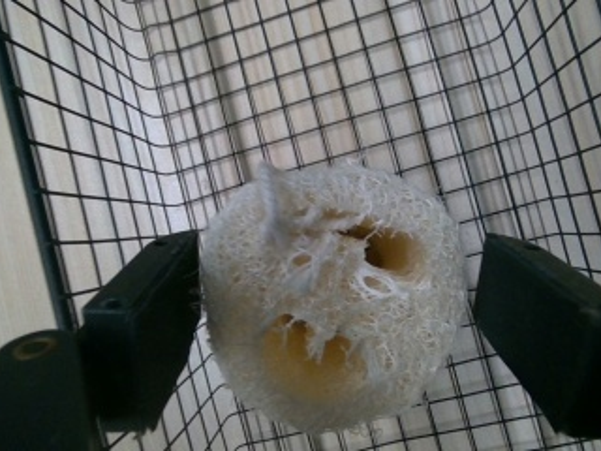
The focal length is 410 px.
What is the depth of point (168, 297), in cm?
7.6
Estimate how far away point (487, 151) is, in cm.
15.9
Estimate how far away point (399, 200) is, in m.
0.07
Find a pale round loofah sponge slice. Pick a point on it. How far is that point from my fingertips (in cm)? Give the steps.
Where the fingertips would meet: pixel (329, 256), depth ≈ 11.2 cm
Pale round loofah sponge slice: pixel (333, 262), depth ≈ 7.3 cm
Ahead = object depth - fingertip depth = 7.3 - 11.2 = -3.9 cm
Right of the fingertips ≈ -0.3 cm
Down from the fingertips ≈ -0.2 cm
Distance = √(ahead² + right² + down²) = √((-3.9)² + (-0.3)² + (-0.2)²) = 3.9 cm
